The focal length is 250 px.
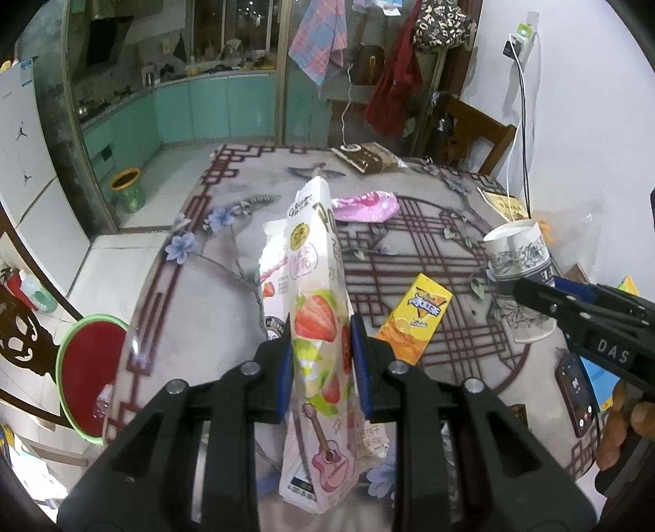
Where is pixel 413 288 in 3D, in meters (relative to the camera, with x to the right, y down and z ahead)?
(0.114, 0.042, 0.314)

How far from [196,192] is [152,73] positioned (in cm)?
281.5

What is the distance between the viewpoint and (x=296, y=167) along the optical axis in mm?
562

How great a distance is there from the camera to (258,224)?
0.416 meters

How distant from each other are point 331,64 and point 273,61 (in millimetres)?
1865

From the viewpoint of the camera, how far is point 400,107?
90.9 cm

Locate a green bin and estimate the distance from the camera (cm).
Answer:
[127, 190], 133.9 cm

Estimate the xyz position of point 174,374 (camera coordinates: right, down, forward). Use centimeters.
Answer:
(-17.9, 13.9, 23.4)

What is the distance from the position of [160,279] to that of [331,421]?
1.116 ft

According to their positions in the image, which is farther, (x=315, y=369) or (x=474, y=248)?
(x=474, y=248)

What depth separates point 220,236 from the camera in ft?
1.279

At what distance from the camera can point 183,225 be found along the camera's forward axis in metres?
0.396

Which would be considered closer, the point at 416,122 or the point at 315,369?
the point at 315,369

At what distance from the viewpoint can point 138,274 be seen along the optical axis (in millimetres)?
1144

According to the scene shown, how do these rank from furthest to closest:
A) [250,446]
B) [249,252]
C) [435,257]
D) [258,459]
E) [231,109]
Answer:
1. [231,109]
2. [435,257]
3. [249,252]
4. [258,459]
5. [250,446]

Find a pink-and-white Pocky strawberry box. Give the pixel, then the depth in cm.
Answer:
(315, 311), 9.7 cm

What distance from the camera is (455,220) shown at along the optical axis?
1.635 feet

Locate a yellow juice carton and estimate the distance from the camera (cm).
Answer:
(415, 323), 28.0 cm

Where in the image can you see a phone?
[575, 393]

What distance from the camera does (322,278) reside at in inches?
4.10

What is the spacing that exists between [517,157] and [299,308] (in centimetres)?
87.5
